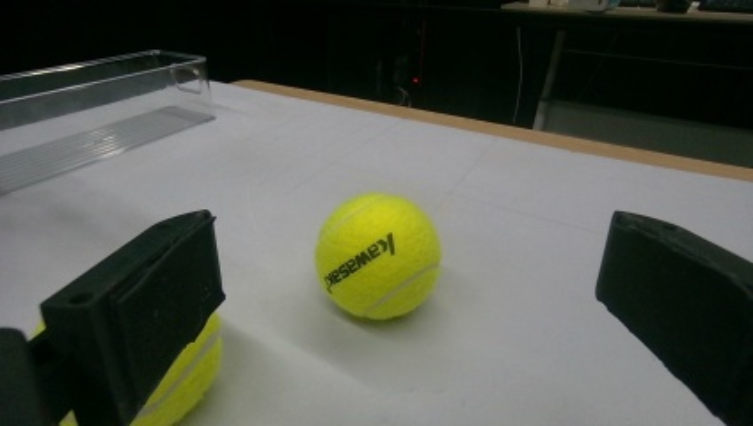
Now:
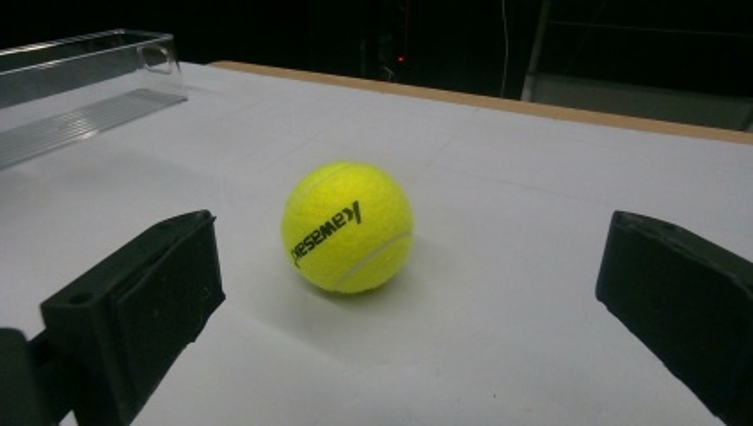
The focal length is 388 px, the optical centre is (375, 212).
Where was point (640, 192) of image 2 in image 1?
hidden
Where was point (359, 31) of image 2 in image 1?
[376, 52]
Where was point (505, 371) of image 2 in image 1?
[530, 405]
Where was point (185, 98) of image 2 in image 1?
[213, 117]
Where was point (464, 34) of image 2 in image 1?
[478, 59]
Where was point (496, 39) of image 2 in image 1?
[510, 65]
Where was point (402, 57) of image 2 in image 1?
[416, 79]
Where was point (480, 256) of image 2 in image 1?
[502, 287]
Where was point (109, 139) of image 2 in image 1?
[140, 155]
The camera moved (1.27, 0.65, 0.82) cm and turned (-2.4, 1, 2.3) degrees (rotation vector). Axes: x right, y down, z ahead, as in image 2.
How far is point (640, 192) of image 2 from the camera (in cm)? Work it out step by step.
Same point in image 1: hidden, so can't triangulate
Depth ≈ 28.1 cm
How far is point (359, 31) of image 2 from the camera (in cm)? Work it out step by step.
Same point in image 1: (376, 52)
Lens distortion: small
Corrected for the turn = (376, 52) rotated by (2.4, -1, -2.3) degrees = (362, 33)
Parallax in x = 362 − 359 = 3 px, too small to triangulate
Depth ≈ 143.3 cm
